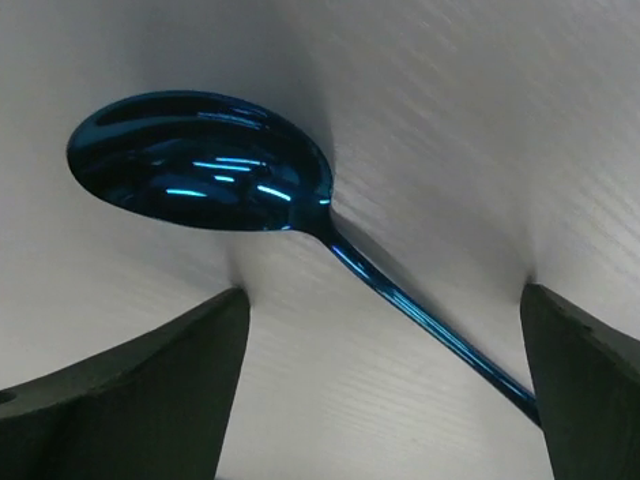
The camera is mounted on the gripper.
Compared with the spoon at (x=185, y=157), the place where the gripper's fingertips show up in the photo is lower.
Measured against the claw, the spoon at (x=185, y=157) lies left.
